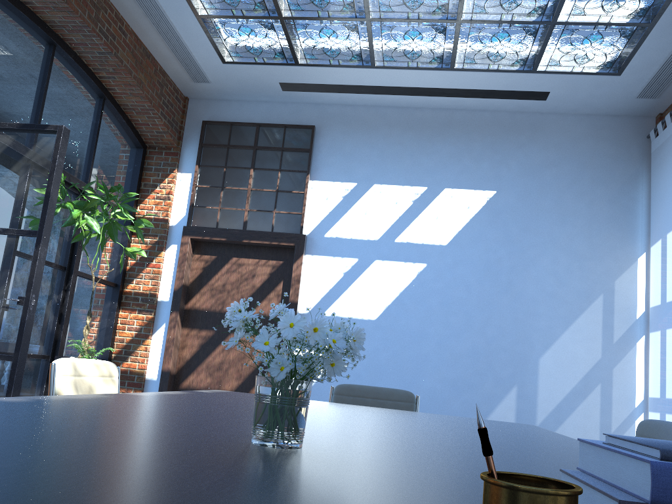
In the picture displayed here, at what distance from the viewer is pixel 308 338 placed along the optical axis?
1.10 m

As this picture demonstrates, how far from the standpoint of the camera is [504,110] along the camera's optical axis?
6.37 metres

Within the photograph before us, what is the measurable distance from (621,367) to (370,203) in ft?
9.99

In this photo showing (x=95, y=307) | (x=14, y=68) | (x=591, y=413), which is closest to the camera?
(x=14, y=68)

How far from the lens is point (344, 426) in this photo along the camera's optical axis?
1822 millimetres

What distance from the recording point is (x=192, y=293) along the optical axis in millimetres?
6509

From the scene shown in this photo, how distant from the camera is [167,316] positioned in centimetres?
644

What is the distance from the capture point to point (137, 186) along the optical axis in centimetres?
663

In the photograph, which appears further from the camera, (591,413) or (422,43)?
(591,413)

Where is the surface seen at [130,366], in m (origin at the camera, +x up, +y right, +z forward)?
(-0.99, -2.24, 6.33)

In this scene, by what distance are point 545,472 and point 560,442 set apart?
3.17 feet

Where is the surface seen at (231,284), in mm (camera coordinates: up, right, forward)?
(-103, -1157, 6470)

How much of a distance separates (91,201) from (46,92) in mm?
1113

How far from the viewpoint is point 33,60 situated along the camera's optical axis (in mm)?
4862

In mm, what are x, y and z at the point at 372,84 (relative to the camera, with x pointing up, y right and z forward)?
(2002, 383, 6119)

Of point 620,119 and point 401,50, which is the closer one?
point 401,50

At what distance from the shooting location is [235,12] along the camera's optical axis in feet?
16.8

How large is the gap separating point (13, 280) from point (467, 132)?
4.68 meters

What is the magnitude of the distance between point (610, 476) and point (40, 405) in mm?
1354

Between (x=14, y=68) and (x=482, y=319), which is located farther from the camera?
(x=482, y=319)

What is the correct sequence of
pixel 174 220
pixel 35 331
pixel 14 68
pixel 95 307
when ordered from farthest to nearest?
pixel 174 220
pixel 95 307
pixel 35 331
pixel 14 68

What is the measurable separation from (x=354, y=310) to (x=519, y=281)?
1747 mm

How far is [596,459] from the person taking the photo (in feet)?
2.54
